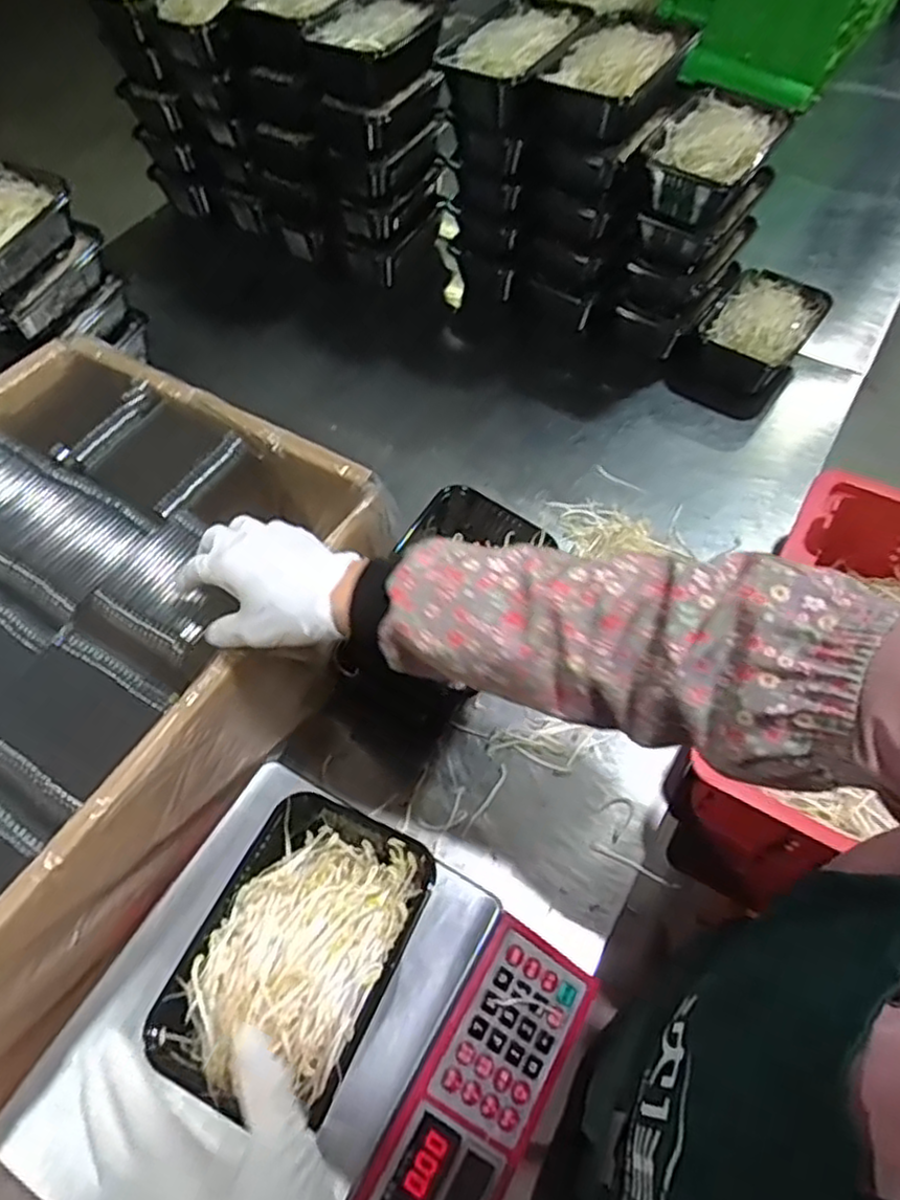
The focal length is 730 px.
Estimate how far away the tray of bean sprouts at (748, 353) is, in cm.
95.3
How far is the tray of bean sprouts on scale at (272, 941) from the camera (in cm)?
46.8
